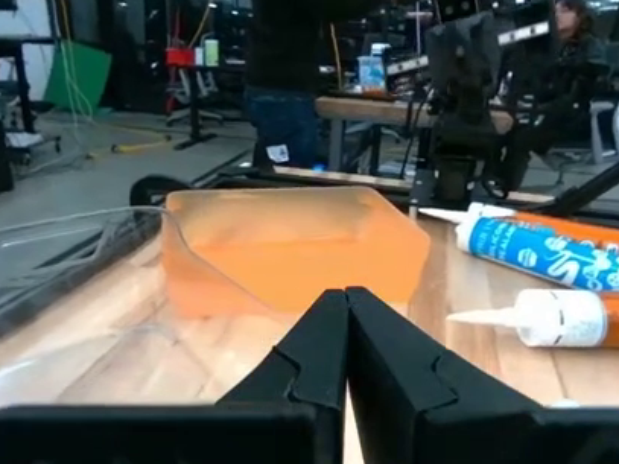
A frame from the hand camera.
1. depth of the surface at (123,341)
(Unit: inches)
The surface at (123,341) sits about 16.4 in away.
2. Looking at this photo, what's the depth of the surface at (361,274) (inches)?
Roughly 19.5 in.
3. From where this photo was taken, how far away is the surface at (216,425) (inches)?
That's 1.4 in.
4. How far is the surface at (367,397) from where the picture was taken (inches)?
Roughly 3.3 in from the viewpoint.
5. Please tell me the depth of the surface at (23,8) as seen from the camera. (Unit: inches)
The depth is 151.4 in.
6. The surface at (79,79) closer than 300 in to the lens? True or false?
true
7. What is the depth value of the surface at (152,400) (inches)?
Depth: 13.7 in.
